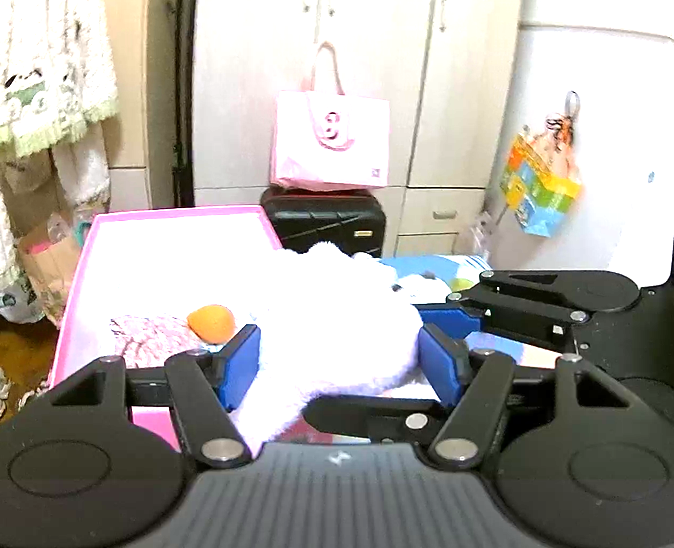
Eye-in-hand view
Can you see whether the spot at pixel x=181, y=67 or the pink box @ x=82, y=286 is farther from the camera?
the spot at pixel x=181, y=67

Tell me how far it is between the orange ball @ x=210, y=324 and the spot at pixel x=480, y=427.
348 mm

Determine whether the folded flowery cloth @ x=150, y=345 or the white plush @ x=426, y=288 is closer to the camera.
the folded flowery cloth

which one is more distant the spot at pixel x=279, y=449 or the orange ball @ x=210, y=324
the orange ball @ x=210, y=324

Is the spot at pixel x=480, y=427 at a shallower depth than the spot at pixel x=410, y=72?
yes

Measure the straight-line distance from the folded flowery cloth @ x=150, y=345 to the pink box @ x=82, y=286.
88 mm

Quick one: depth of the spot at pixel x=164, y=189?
1300 mm

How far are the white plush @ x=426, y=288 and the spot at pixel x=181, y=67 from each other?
1123 mm

